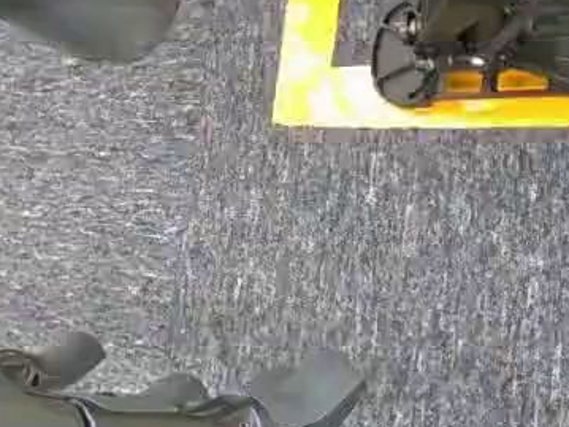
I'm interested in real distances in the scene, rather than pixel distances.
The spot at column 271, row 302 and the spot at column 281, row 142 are 0.168 meters apart.
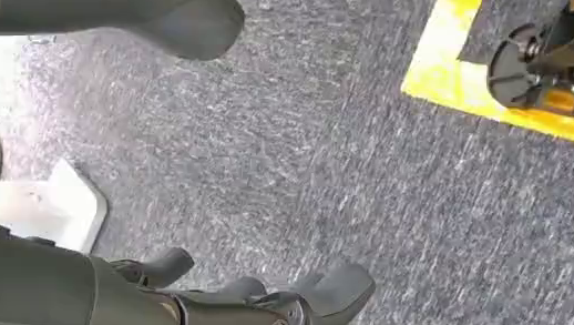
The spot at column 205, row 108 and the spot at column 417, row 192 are 0.477 meters apart.
